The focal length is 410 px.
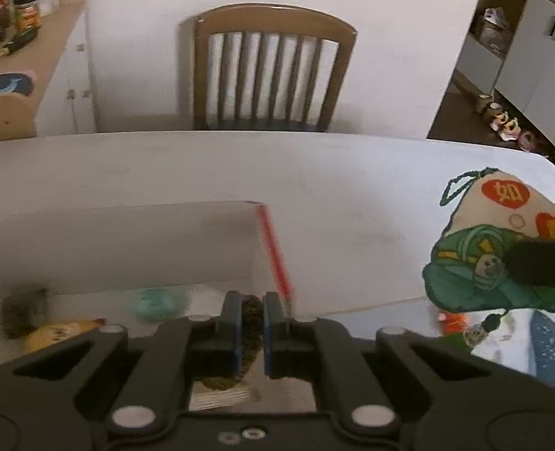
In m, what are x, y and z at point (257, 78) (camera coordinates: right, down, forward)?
(-0.056, -0.424, 1.120)

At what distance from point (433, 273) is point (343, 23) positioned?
1.03 meters

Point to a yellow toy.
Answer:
[60,333]

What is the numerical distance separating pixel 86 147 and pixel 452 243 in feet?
1.68

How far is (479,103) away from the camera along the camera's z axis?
2512mm

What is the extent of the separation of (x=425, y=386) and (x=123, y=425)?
0.05m

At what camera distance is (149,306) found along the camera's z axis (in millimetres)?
356

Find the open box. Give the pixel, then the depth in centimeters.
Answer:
[111, 240], 33.2 centimeters

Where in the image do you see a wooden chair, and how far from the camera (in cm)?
(272,67), 113.4 cm

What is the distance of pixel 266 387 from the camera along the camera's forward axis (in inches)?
13.26

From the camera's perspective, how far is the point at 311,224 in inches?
19.42

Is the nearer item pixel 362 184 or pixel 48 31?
pixel 362 184

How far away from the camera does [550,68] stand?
1.98 m

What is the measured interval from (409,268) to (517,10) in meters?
2.83

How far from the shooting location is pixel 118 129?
123.8cm

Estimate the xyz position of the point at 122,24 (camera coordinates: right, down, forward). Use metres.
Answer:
(-0.434, -0.568, 0.990)

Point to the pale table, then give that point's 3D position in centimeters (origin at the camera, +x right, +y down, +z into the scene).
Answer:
(318, 172), at (5.7, -7.4, 56.2)

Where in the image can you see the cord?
[245, 346]

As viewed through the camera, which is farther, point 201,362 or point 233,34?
point 233,34

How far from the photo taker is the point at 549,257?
13.1 cm

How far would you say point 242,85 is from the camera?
1.12 metres

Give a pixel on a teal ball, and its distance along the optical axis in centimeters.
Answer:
(157, 303), 35.8 centimeters

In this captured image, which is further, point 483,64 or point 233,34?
point 483,64
